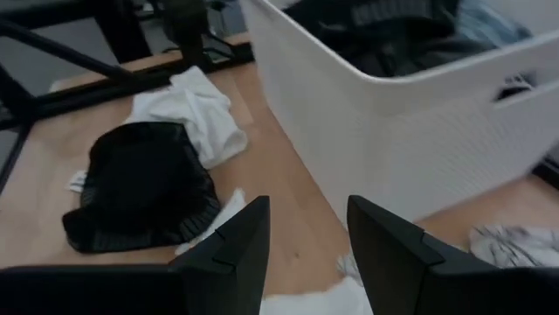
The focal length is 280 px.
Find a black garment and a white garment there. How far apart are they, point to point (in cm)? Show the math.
Black garment: pixel (150, 204), depth ≈ 36.0 cm
White garment there: pixel (342, 301), depth ≈ 26.2 cm
Difference in the image plane ≈ 23.6 cm
Depth difference = 36.0 − 26.2 = 9.8 cm
Total distance = √(difference in the image plane² + depth difference²) = √(23.6² + 9.8²) = 25.6 cm
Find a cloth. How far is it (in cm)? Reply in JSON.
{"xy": [511, 246], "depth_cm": 24.8}
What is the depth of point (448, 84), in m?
0.174
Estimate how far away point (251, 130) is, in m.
0.502
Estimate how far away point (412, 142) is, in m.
0.211
